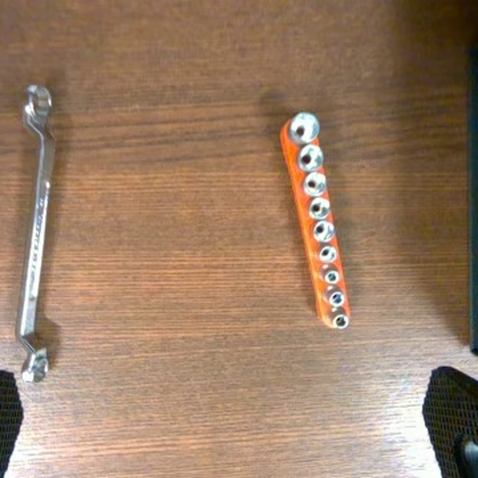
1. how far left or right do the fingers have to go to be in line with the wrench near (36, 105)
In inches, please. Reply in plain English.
Taken left-right from the claw, the wrench near (36, 105) is located 4.0 in to the left.
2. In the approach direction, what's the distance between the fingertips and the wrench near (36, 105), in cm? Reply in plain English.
To be level with the wrench near (36, 105), the gripper must still advance 17.0 cm.
